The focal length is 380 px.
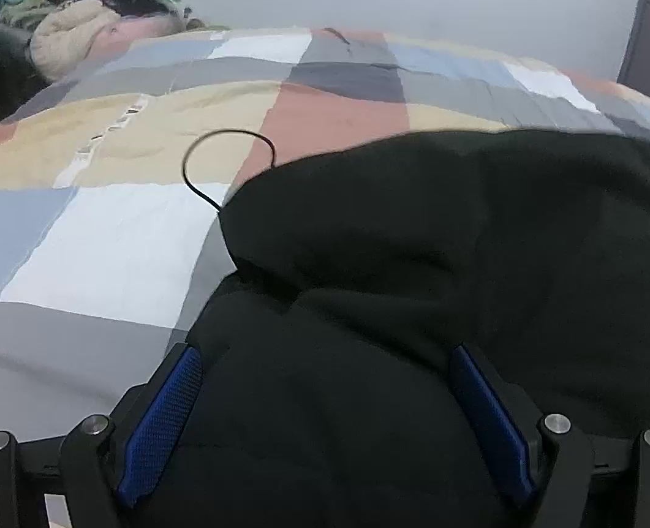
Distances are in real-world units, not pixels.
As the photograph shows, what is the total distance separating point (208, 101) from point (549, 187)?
46.3 cm

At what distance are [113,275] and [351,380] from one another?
23.2cm

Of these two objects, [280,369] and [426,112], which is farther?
[426,112]

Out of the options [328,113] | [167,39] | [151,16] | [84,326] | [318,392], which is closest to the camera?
[318,392]

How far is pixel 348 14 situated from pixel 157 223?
63.19 inches

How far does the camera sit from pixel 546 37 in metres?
1.360

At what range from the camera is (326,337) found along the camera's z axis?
11.4 centimetres

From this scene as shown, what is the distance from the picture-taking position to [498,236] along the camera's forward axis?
125 millimetres

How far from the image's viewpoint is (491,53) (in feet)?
2.330

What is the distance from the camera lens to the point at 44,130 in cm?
43.3

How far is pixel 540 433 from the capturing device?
6.8 cm

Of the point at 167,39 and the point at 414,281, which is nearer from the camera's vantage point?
the point at 414,281

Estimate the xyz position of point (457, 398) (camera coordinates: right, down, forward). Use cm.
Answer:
(3.8, 3.9, 9.9)

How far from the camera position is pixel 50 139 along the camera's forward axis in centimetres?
41.3

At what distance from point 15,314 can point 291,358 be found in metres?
0.264

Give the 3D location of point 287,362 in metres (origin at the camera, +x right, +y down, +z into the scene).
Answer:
(-0.011, 0.029, 0.108)

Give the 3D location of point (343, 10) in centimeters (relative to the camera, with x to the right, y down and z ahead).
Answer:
(8.5, -114.1, 143.2)

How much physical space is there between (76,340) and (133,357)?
0.166 feet

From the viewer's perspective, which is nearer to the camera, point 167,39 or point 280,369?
point 280,369

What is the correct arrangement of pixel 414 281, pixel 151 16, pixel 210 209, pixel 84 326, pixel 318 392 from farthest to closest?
pixel 151 16 → pixel 210 209 → pixel 84 326 → pixel 414 281 → pixel 318 392

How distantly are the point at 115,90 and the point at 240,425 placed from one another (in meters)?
0.636

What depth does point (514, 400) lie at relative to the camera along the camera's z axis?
0.080 metres

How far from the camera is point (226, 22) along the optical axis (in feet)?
4.883
